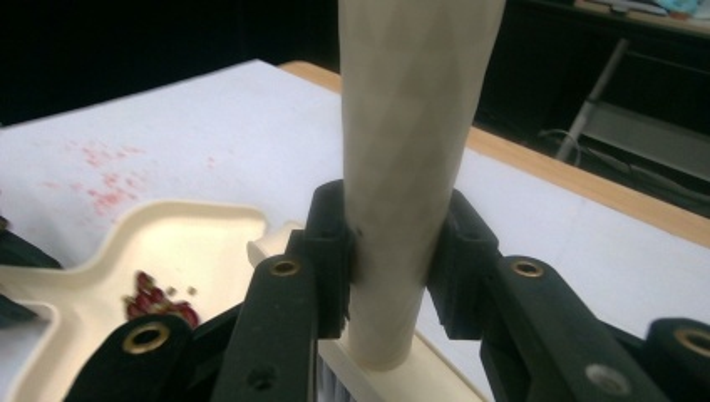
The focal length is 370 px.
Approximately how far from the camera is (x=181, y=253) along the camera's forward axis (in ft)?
0.912

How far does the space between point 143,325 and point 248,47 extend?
147.1 cm

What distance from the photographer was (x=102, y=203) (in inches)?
12.23

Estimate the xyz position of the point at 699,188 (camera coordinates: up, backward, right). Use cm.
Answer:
(5.3, -155.8, 148.4)

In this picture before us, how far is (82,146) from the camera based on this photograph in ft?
1.218

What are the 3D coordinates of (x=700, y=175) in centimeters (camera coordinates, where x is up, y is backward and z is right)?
(9.4, -133.1, 127.4)

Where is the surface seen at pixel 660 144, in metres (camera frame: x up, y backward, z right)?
(0.210, -1.359, 1.152)

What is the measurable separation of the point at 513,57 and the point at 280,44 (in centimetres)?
103.8

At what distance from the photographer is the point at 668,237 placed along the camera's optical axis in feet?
1.135

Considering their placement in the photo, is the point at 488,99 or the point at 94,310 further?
the point at 488,99

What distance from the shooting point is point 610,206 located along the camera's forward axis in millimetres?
407

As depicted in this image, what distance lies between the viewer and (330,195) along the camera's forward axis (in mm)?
95

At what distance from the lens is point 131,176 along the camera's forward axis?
1.120ft

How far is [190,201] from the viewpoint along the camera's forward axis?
305mm

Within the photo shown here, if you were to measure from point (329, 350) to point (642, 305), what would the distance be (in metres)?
0.272

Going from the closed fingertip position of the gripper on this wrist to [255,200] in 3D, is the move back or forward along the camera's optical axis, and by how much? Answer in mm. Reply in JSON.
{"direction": "forward", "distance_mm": 221}

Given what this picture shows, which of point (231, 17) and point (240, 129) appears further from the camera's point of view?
point (231, 17)

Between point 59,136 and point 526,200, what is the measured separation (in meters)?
0.492

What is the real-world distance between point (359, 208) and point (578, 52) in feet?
5.572

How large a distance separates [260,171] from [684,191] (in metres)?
1.984

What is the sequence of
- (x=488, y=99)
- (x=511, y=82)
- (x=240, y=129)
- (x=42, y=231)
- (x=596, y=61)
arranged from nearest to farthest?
(x=42, y=231)
(x=240, y=129)
(x=596, y=61)
(x=511, y=82)
(x=488, y=99)

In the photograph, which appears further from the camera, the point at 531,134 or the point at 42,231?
the point at 531,134

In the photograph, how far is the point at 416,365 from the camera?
12.9 centimetres

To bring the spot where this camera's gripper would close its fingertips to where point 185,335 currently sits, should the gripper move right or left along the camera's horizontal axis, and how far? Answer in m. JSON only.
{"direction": "left", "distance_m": 0.036}

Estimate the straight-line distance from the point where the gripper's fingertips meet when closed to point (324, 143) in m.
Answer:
0.318

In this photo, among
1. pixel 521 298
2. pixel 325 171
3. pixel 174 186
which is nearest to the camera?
pixel 521 298

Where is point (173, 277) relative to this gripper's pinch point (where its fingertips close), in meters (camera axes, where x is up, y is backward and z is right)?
(-0.049, -0.148, -0.139)
